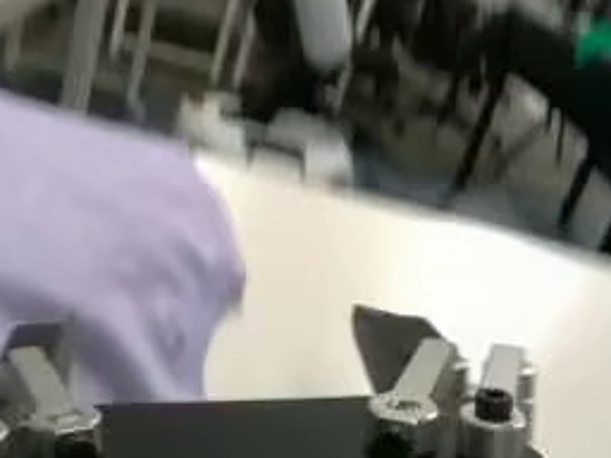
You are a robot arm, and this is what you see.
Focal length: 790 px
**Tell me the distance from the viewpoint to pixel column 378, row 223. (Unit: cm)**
Looks like 53.6 centimetres.

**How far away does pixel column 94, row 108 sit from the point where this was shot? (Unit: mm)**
The camera is 2948 millimetres from pixel column 94, row 108.

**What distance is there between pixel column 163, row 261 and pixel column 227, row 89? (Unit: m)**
Approximately 3.375 metres.

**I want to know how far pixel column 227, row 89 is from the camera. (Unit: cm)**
Looks like 369.8 centimetres.

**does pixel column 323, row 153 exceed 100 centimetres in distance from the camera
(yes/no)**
yes

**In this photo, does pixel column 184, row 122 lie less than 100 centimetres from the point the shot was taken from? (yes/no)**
no

